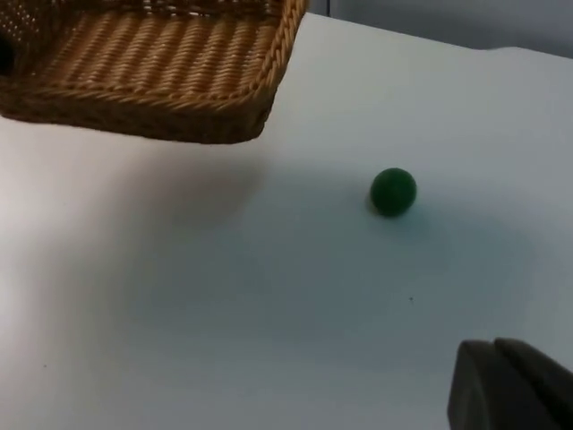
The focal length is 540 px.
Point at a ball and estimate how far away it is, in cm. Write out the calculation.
Location: (393, 192)
Edges: (393, 167), (393, 218)
Size in the image = 218 - 167 = 51 px
Physical size: about 4.7 cm
Distance = focal length * physical size / size in the image = 540 * 4.7 / 51 = 49.8 cm
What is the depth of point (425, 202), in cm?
53.4
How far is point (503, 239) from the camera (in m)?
0.50
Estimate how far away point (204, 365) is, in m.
0.42
